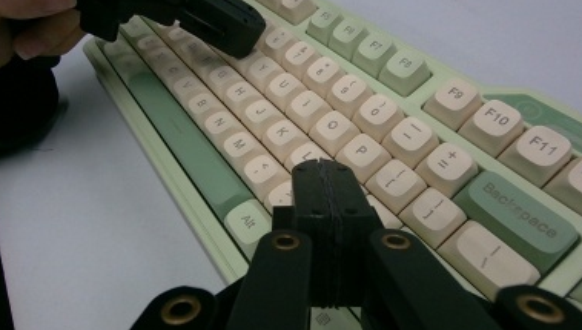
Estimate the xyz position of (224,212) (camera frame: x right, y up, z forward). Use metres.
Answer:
(-0.028, -0.020, 0.143)

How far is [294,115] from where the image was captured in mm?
164

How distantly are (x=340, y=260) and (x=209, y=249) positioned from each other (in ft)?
0.269

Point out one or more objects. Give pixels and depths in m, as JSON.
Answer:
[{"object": "keyboard", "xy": [395, 135], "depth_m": 0.141}]

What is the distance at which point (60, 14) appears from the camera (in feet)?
0.573

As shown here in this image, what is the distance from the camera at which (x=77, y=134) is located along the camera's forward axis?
0.225 meters

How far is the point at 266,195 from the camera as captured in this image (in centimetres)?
14.2

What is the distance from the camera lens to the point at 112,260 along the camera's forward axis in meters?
0.169

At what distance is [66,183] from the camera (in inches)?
7.97

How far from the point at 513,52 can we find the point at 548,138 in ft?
0.339

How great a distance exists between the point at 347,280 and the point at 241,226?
0.070 m

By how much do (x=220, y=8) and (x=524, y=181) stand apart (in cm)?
15.3

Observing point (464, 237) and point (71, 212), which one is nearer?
point (464, 237)

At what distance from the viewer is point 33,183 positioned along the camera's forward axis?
0.680ft

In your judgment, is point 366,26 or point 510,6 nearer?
point 366,26

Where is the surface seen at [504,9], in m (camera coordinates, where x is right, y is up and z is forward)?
(0.142, 0.103, 0.221)

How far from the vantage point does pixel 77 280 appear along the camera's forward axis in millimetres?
166

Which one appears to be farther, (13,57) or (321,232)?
(13,57)
